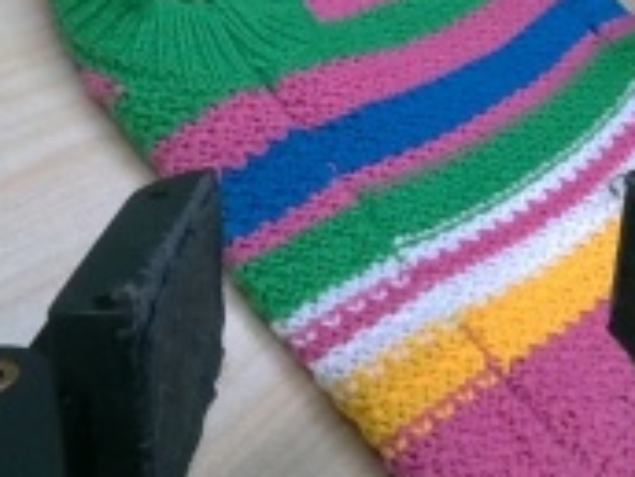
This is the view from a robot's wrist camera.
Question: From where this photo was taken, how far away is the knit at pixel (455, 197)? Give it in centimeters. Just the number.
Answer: 18.3

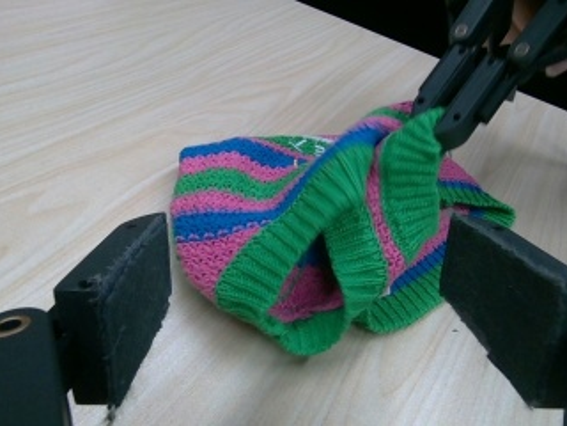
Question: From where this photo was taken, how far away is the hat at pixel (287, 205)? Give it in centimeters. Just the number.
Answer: 16.2

